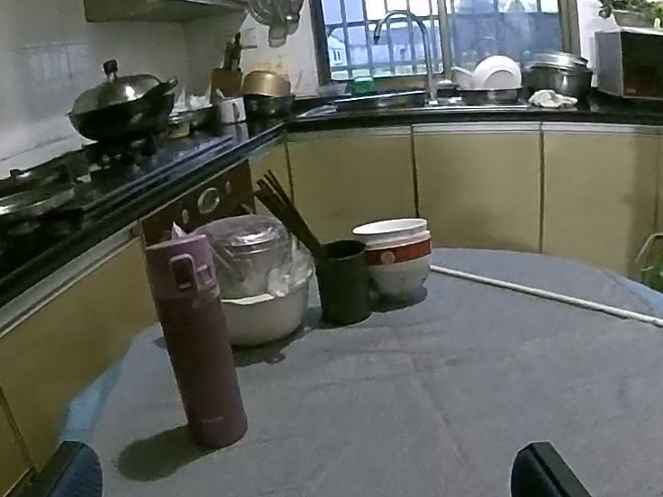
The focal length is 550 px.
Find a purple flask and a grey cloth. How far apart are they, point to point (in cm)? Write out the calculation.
Purple flask: pixel (201, 340), depth ≈ 52.6 cm
Grey cloth: pixel (394, 489), depth ≈ 48.1 cm
Difference in the image plane ≈ 22.6 cm
Depth difference = 52.6 − 48.1 = 4.5 cm
Distance = √(difference in the image plane² + depth difference²) = √(22.6² + 4.5²) = 23.0 cm
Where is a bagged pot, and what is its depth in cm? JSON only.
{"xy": [254, 276], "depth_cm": 72.0}
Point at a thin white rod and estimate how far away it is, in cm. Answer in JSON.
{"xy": [563, 298], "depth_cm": 76.9}
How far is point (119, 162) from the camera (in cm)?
131.0
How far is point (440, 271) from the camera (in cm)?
92.1
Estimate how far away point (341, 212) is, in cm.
189.4
